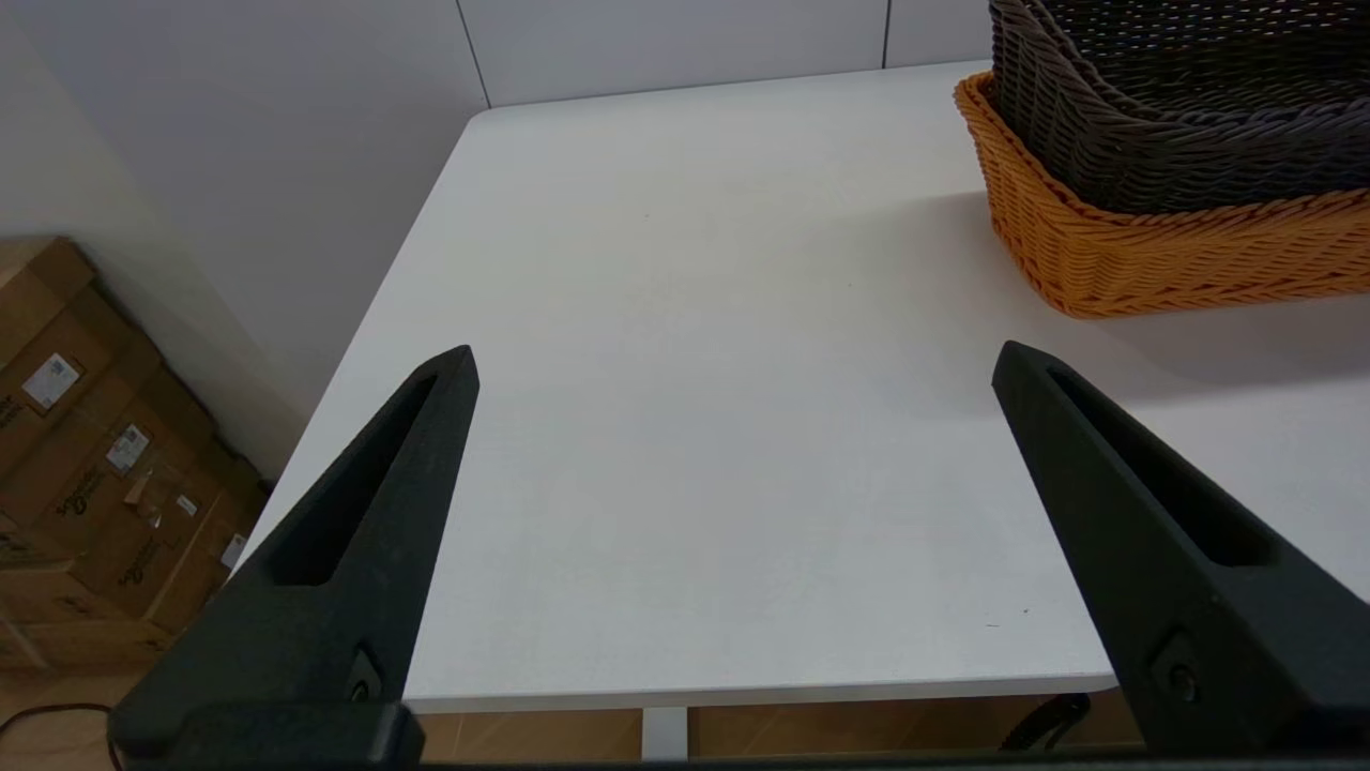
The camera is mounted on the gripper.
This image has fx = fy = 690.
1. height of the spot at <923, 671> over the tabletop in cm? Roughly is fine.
0 centimetres.
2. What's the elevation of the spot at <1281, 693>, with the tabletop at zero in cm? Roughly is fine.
22 centimetres.
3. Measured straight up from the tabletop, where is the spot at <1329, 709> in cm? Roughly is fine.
22 centimetres.
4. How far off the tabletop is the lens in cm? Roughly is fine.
29 centimetres.
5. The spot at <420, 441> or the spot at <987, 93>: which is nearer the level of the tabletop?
The spot at <987, 93>.
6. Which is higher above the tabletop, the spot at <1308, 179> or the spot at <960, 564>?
The spot at <1308, 179>.
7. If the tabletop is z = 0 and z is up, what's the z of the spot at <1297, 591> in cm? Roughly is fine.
22 centimetres.
